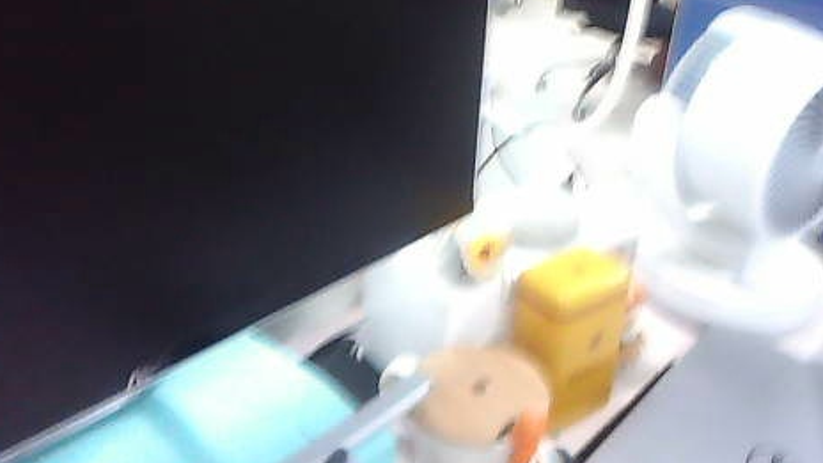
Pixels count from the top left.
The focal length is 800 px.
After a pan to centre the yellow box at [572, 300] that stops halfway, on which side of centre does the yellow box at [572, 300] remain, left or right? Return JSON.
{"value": "right"}

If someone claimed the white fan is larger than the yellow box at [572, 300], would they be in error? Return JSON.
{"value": "no"}

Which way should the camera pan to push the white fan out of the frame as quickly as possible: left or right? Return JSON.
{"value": "left"}

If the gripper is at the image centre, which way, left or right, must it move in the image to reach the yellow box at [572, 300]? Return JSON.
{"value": "right"}

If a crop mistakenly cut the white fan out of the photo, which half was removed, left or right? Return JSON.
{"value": "right"}

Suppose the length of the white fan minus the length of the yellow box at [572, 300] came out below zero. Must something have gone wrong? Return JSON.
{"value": "yes"}

